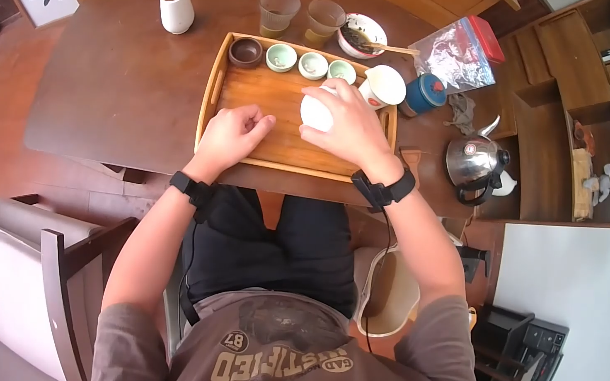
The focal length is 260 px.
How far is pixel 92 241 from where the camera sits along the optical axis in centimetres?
55.6

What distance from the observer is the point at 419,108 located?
48.1cm

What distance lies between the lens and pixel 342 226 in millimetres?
627

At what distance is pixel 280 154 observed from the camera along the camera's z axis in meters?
0.46

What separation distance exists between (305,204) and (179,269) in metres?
0.34

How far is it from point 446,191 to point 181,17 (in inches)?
28.05

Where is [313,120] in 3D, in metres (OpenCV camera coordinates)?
(0.012, -0.104, 0.370)

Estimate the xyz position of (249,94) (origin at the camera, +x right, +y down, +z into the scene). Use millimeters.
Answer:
(-102, -179, 443)

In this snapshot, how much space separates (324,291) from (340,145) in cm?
33.1

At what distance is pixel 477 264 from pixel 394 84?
162.2cm

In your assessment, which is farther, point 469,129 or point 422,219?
point 469,129

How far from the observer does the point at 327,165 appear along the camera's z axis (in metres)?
0.48

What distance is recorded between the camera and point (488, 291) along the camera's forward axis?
1.53 metres

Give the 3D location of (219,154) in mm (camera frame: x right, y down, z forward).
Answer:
(-120, -52, 344)

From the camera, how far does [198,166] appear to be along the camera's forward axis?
0.34m

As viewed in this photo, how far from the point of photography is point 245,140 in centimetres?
35.1

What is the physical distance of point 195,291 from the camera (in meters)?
0.47

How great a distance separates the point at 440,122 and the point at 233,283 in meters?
0.62

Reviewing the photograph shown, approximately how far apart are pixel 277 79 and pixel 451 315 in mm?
489
